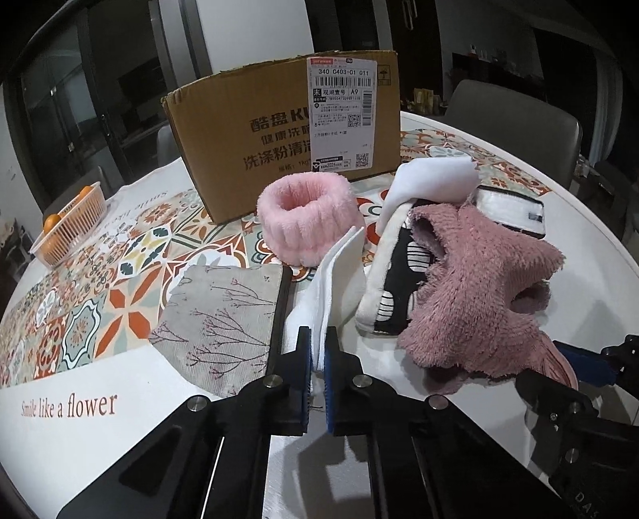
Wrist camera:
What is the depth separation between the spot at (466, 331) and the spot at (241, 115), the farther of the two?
0.085 m behind.
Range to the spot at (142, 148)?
Its depth is about 2.330 m.
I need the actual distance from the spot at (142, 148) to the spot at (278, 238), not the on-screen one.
Just about 3.523 m.
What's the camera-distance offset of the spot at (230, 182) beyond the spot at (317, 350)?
That's about 0.103 m.
